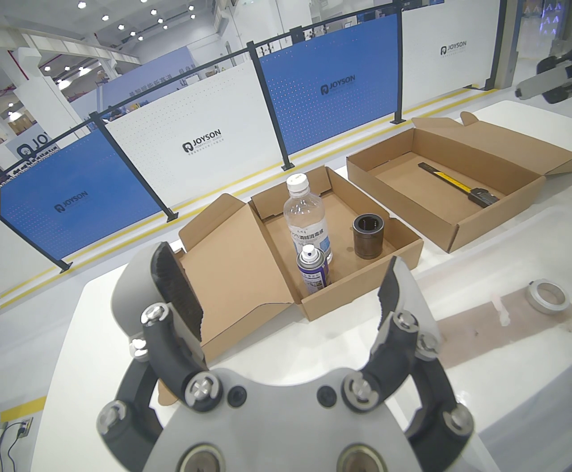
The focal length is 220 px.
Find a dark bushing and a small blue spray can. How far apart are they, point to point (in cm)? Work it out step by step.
Dark bushing: pixel (368, 233), depth: about 34.9 cm
Small blue spray can: pixel (313, 268), depth: about 30.4 cm
Difference across the image: about 11.0 cm
Depth difference = 34.9 - 30.4 = 4.5 cm
Distance = sqrt(difference across the image^2 + depth difference^2) = sqrt(11.0^2 + 4.5^2) = 11.9 cm
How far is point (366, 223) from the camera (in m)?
0.377
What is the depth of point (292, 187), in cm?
30.2
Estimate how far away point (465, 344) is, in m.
0.267
